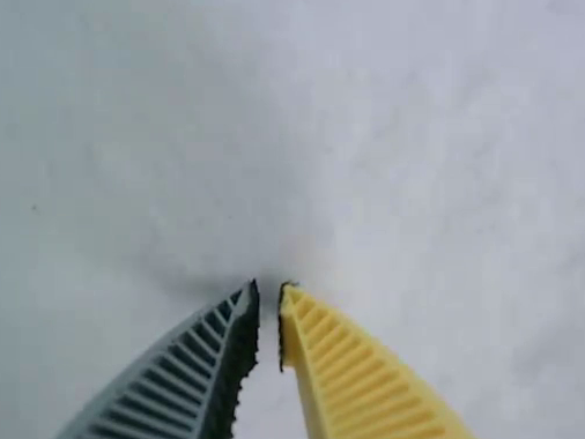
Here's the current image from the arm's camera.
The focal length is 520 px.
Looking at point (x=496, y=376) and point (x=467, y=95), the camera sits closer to point (x=467, y=95).
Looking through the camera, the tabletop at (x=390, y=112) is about 118 millimeters away.
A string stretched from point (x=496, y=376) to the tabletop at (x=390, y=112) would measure 76 millimeters.
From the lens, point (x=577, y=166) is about 120 millimeters away.
